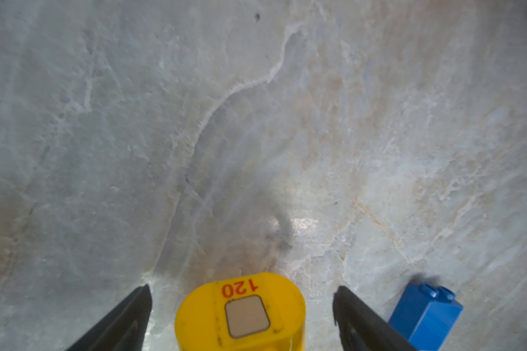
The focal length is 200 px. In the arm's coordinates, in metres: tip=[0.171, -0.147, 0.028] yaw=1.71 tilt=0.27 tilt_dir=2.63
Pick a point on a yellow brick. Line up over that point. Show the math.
Yellow brick: pixel (240, 318)
Going straight down, the gripper lands at: (238, 292)
Offset right in the image ≈ -0.001 m
Offset up in the image ≈ -0.005 m
Image right, in the arm's axes = (cos(yaw), sin(yaw)) = (cos(1.71), sin(1.71)) = (-0.139, 0.990)
Image up, in the arm's axes = (-sin(yaw), cos(yaw)) = (-0.990, -0.139)
Move = offset right × image right + offset up × image up = -0.001 × (-0.139, 0.990) + (-0.005) × (-0.990, -0.139) = (0.005, 0.000) m
Target = tip + move = (0.171, -0.147) + (0.005, 0.000) = (0.176, -0.147) m
Length of the move = √(0.005² + 0.000²) = 0.005 m
Already lined up (within 0.02 m)? 0.005 < 0.02, so yes
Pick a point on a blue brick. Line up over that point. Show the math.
Blue brick: pixel (424, 318)
Going straight down, the gripper lands at: (238, 292)
Offset right in the image ≈ 0.127 m
Offset up in the image ≈ -0.043 m
Image right, in the arm's axes = (cos(yaw), sin(yaw)) = (cos(1.71), sin(1.71)) = (-0.139, 0.990)
Image up, in the arm's axes = (-sin(yaw), cos(yaw)) = (-0.990, -0.139)
Move = offset right × image right + offset up × image up = 0.127 × (-0.139, 0.990) + (-0.043) × (-0.990, -0.139) = (0.025, 0.132) m
Target = tip + move = (0.171, -0.147) + (0.025, 0.132) = (0.196, -0.015) m
Length of the move = √(0.025² + 0.132²) = 0.134 m
Already lined up (within 0.02 m)? 0.134 ≥ 0.02, so no
